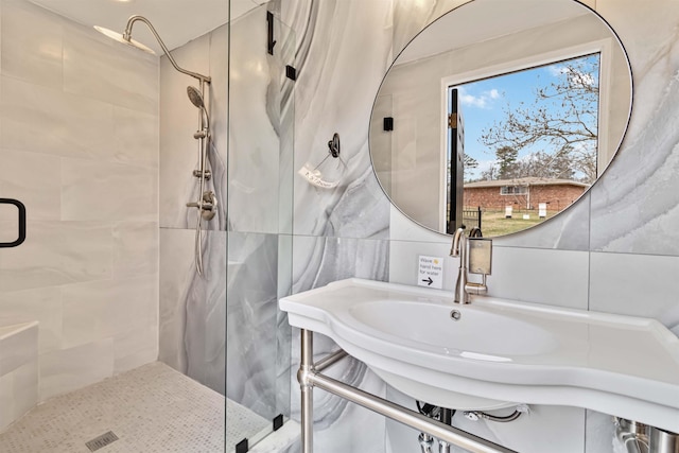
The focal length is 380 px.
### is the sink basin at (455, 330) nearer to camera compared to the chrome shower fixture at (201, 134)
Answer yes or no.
Yes.

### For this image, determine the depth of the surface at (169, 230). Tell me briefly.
Estimated at 6.9ft.

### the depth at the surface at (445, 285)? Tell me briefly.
Maybe 3.7ft.

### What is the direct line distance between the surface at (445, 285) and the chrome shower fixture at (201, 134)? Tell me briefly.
~4.7ft

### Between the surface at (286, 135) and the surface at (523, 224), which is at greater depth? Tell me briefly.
The surface at (286, 135), it's more distant.

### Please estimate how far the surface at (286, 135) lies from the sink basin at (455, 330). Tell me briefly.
It's about 3.2ft.

